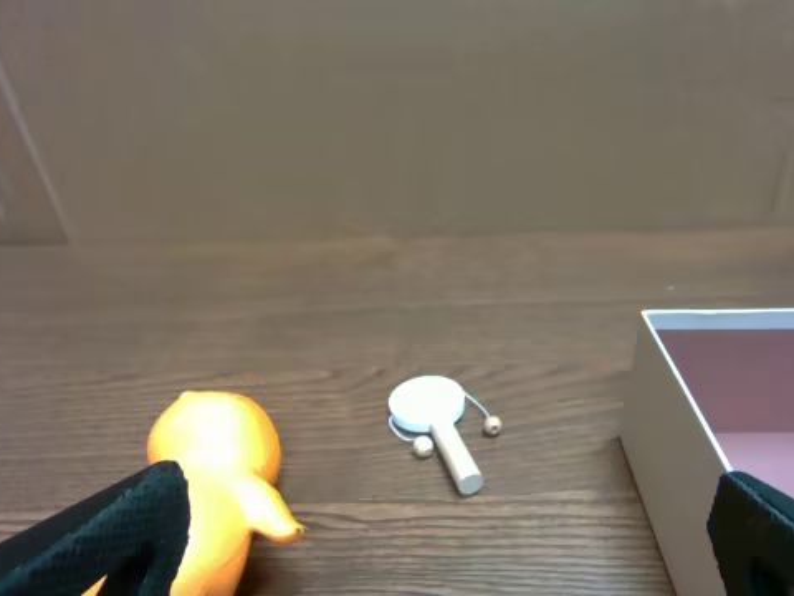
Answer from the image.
Suppose the wooden handle is centered in the frame; which way should the camera turn to center the orange toy instead, right or left?
Answer:
left
Suppose I flip the picture like a mirror. Where does the orange toy land relative to the wooden handle: left or right?
Answer:
right
